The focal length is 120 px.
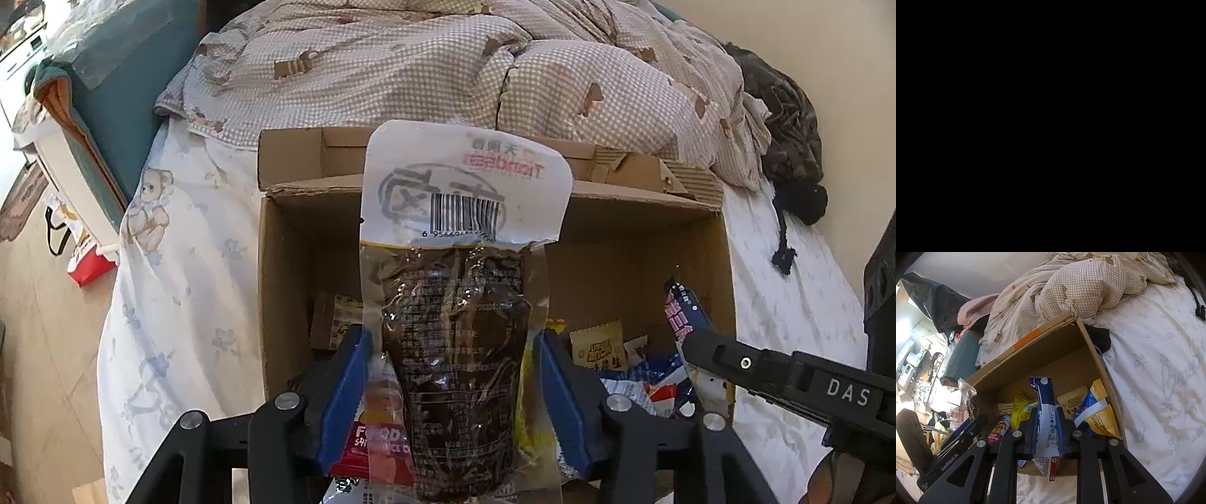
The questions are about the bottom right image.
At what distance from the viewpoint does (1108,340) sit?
236 millimetres

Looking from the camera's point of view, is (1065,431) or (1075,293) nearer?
(1065,431)

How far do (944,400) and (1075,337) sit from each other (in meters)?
2.732

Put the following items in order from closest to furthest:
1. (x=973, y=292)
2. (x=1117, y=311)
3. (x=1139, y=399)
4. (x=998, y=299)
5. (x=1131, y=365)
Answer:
(x=1139, y=399) → (x=1131, y=365) → (x=1117, y=311) → (x=998, y=299) → (x=973, y=292)

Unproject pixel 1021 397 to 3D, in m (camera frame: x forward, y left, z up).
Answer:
(0.236, 0.050, -0.034)

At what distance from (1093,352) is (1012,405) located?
21.9 centimetres

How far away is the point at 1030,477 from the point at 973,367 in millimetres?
629

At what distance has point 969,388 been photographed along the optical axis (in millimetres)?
156

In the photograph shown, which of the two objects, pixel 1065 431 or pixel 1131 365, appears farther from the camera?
pixel 1131 365

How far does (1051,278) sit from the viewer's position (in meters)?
0.275

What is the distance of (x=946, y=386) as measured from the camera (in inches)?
17.77

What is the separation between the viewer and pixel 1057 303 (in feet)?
0.977

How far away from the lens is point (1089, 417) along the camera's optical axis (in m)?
0.122

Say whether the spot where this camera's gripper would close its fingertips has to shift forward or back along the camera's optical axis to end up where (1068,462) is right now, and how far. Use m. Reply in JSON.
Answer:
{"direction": "forward", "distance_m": 0.024}

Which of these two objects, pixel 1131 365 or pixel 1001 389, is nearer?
pixel 1131 365

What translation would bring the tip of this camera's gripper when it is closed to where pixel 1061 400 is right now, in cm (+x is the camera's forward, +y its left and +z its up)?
(8.6, -2.6, 0.0)

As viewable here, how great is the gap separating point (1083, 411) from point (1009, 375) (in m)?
0.156

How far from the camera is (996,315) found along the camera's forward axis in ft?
1.751

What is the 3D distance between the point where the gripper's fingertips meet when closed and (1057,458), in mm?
72

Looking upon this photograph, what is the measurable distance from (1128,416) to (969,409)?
0.262 metres

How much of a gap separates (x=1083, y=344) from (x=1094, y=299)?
157 mm

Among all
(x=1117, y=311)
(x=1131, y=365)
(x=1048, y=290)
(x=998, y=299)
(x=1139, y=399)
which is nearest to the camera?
(x=1139, y=399)

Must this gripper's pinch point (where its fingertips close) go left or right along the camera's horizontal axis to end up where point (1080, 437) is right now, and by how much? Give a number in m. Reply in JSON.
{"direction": "right", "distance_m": 0.022}

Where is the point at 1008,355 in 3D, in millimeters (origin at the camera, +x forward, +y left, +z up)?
(359, 121, 79)

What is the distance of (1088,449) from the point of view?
61 mm

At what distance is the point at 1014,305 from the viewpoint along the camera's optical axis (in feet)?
1.538

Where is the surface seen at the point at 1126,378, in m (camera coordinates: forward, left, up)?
(0.192, -0.153, 0.003)
